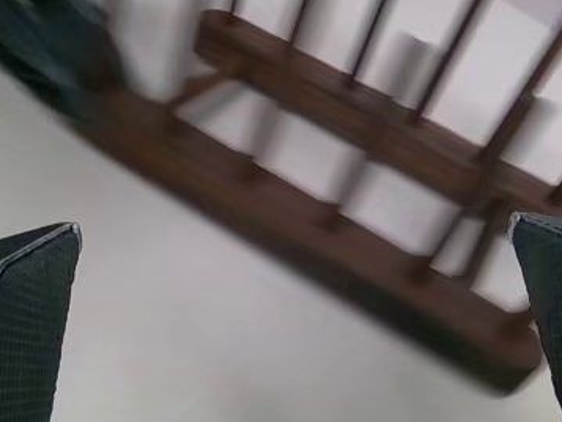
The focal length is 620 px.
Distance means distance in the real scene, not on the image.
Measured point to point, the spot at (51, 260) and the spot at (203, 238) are 16.2 centimeters apart.
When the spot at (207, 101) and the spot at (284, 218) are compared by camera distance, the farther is the spot at (207, 101).
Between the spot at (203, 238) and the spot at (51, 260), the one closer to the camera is the spot at (51, 260).
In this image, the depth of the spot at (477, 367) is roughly 23.7 centimeters.
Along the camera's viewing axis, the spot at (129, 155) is 26.1 centimeters out.
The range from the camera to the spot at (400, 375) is 22.7 centimeters.
